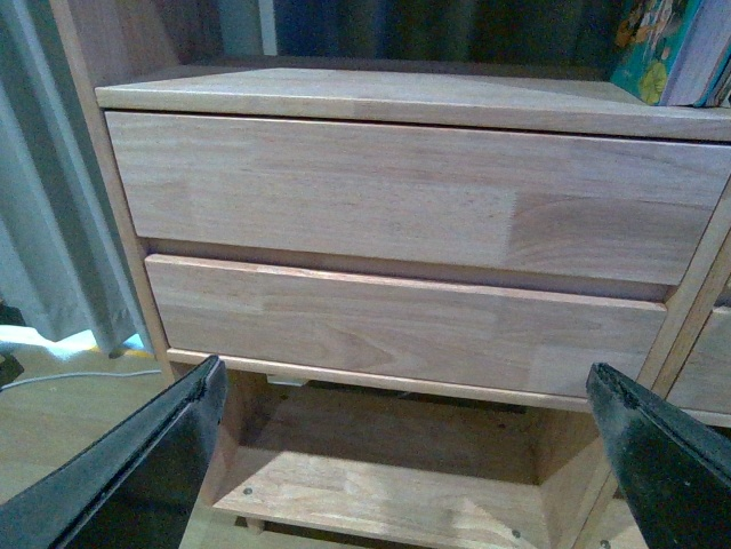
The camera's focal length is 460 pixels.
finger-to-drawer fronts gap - 32.8 centimetres
